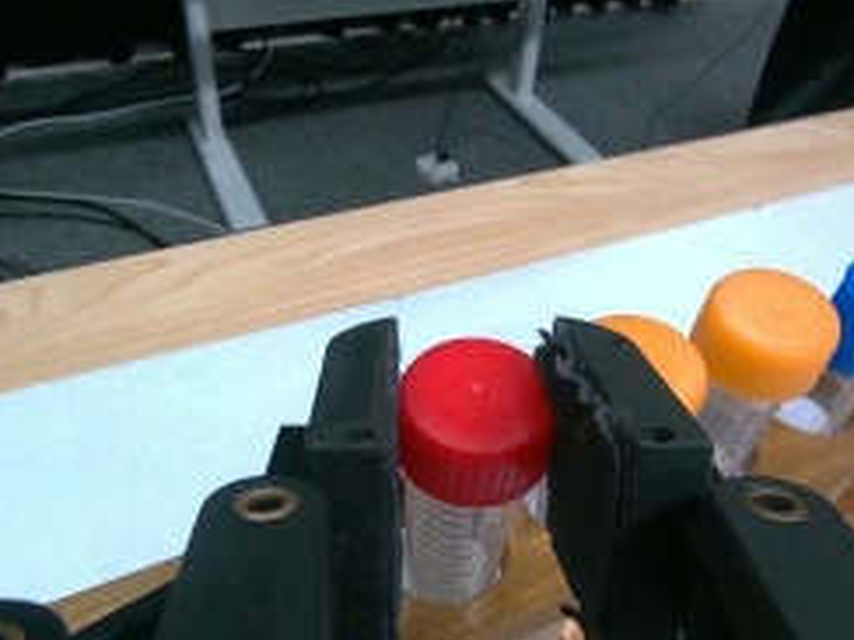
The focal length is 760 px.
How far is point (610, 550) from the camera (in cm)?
7.7
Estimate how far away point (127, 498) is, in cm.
24.3
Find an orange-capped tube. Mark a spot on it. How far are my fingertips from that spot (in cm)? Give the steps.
Where the fingertips would meet: pixel (467, 412), depth ≈ 11.4 cm
Orange-capped tube: pixel (764, 333), depth ≈ 11.8 cm
Forward = object depth - fingertip depth = 11.8 - 11.4 = 0.4 cm
Right of the fingertips ≈ 4.7 cm
Down from the fingertips ≈ -1.2 cm
Distance = √(forward² + right² + down²) = √(0.4² + 4.7² + (-1.2)²) = 4.9 cm
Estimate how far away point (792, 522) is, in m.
0.068
